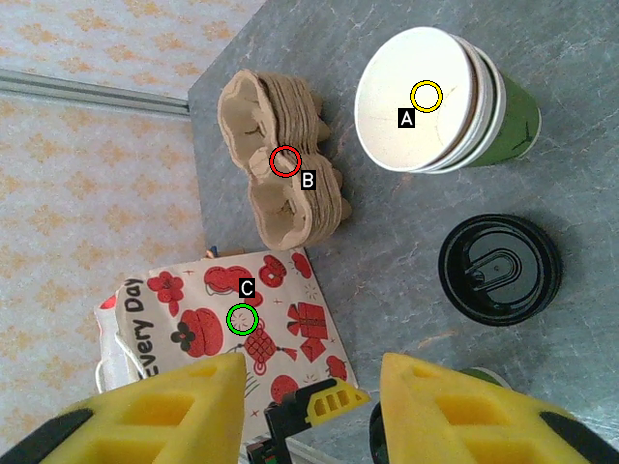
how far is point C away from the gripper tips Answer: 36.2 cm
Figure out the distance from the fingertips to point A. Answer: 19.0 cm
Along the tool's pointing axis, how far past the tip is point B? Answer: 34.0 cm
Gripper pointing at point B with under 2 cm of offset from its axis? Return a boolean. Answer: False
